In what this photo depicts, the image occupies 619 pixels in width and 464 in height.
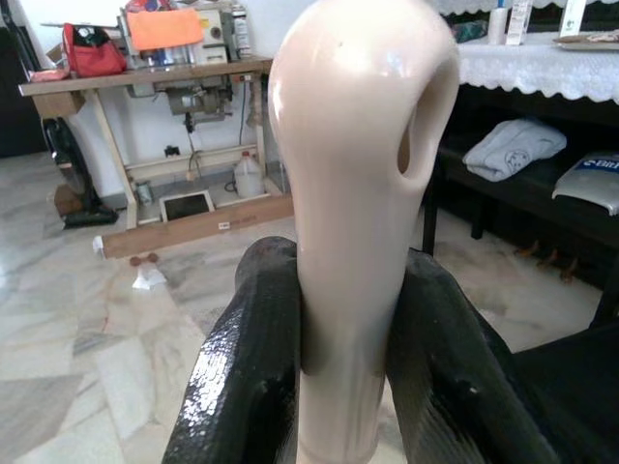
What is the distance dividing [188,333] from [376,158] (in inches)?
49.11

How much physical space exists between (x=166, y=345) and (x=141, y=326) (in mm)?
142

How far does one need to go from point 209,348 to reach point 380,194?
3.6 cm

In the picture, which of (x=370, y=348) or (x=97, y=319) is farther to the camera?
(x=97, y=319)

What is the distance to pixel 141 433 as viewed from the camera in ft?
3.01

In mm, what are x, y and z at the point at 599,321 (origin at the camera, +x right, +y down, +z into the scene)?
(668, 213, 913)

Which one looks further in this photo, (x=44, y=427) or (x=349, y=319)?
(x=44, y=427)

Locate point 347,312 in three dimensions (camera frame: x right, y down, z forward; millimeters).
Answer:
(6, 15, 72)

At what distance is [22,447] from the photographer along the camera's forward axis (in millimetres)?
912

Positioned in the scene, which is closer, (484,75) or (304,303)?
(304,303)

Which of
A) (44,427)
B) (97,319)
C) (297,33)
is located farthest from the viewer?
(97,319)

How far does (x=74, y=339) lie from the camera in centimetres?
120.8

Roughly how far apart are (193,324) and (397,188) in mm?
1272

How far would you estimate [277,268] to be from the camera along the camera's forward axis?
7.8 centimetres

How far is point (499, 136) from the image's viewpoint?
3.508 feet

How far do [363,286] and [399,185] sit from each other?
0.75 inches

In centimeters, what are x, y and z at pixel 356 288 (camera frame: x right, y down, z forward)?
(0.7, 1.0, 6.9)

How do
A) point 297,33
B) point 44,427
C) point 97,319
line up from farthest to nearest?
point 97,319 → point 44,427 → point 297,33

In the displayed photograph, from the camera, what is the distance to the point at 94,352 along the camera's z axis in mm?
1152

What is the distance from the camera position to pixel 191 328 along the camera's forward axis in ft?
3.99

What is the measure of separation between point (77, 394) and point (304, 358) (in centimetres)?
120.1

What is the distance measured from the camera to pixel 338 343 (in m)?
0.08

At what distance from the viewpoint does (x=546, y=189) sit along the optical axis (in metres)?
0.93
